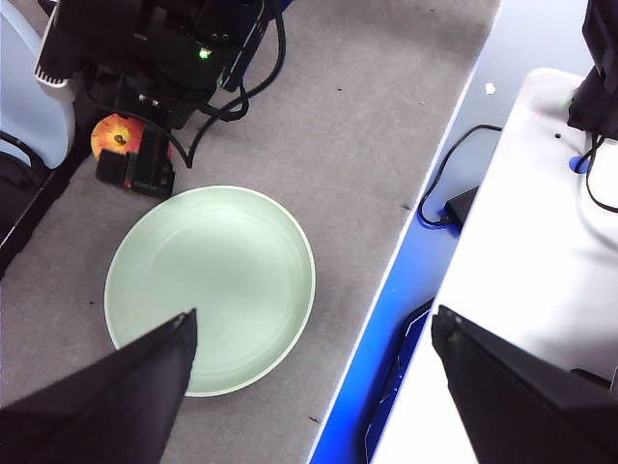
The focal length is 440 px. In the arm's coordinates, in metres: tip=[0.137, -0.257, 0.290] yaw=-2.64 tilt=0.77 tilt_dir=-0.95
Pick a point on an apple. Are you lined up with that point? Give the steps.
Apple: at (116, 134)
Going straight down, the gripper lands at: (353, 386)
Offset right in the picture ≈ -0.220 m
Offset up in the picture ≈ 0.230 m
Picture right, in the arm's axes = (cos(yaw), sin(yaw)) = (cos(-2.64), sin(-2.64)) = (-0.877, -0.481)
Picture up, in the arm's axes = (-sin(yaw), cos(yaw)) = (0.481, -0.877)
Move = offset right × picture right + offset up × picture up = -0.220 × (-0.877, -0.481) + 0.230 × (0.481, -0.877) = (0.304, -0.096) m
New position = tip + move = (0.137, -0.257) + (0.304, -0.096) = (0.441, -0.353) m
Length of the move = √(0.304² + (-0.096)²) = 0.319 m
Lined up (within 0.02 m)? 0.319 ≥ 0.02, so no
